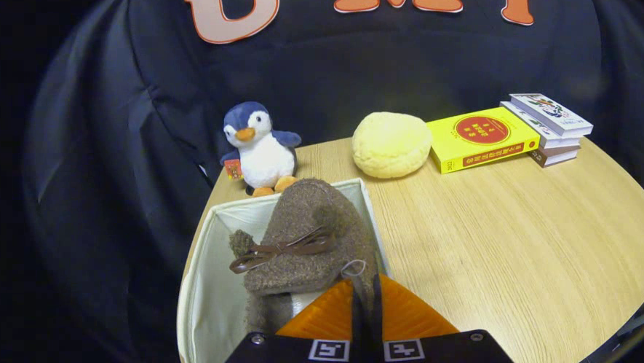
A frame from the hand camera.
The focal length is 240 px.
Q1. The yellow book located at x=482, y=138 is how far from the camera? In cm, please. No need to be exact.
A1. About 44 cm.

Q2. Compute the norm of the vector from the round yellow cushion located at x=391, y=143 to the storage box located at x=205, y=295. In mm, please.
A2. It comes to 400 mm.

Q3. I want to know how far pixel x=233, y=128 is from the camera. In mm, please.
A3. Somewhere near 438 mm.

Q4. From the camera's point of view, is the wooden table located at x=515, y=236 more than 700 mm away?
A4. no

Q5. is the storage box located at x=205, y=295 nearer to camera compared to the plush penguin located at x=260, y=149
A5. yes

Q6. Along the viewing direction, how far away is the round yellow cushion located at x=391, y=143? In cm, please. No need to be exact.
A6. Approximately 42 cm.

